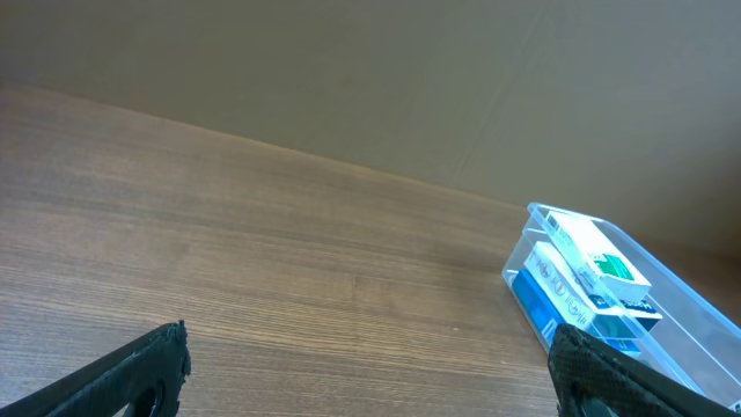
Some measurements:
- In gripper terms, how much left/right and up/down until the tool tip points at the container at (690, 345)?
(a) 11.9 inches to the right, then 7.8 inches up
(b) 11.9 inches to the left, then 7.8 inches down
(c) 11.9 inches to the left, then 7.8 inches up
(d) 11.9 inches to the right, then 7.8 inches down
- d
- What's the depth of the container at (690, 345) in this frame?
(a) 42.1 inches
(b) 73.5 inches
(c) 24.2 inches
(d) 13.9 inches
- d
